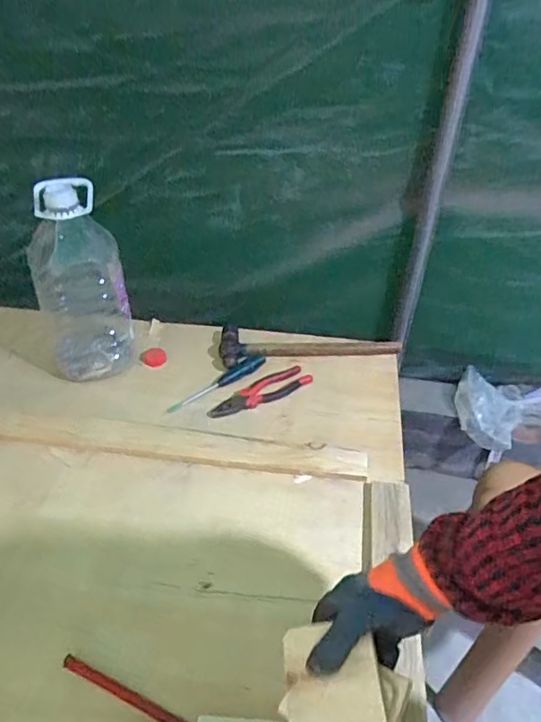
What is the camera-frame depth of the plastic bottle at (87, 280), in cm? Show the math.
Edges: (54, 178), (103, 378)
Actual span across the view ≈ 33.3 cm
Span in the image = √((103 - 54)² + (378 - 178)²) = 206 px
Focal length ≈ 550 px
Distance = focal length × actual span / span in the image = 550 × 33.3 / 206 = 88.9 cm
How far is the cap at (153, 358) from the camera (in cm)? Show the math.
Edges: (140, 358), (167, 358)
Actual span across the view ≈ 4.7 cm
Span in the image = 167 - 140 = 27 px
Distance = focal length × actual span / span in the image = 550 × 4.7 / 27 = 95.7 cm
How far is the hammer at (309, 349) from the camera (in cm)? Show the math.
Edges: (218, 347), (400, 347)
Actual span across the view ≈ 33.1 cm
Span in the image = 400 - 218 = 182 px
Distance = focal length × actual span / span in the image = 550 × 33.1 / 182 = 100.0 cm
